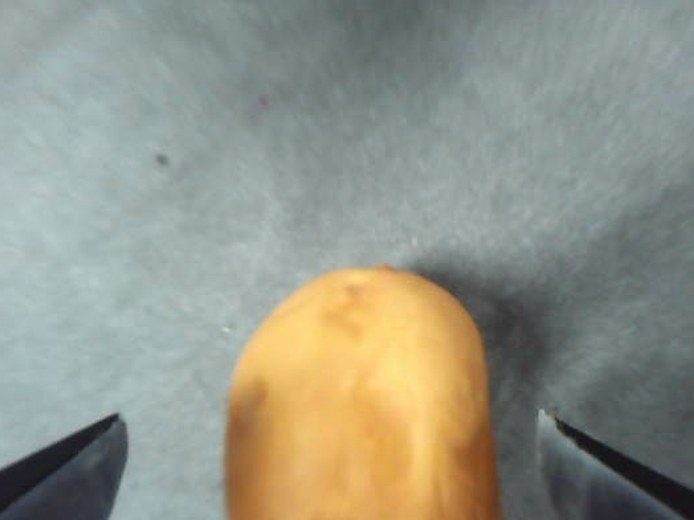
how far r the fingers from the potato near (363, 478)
2.7 centimeters

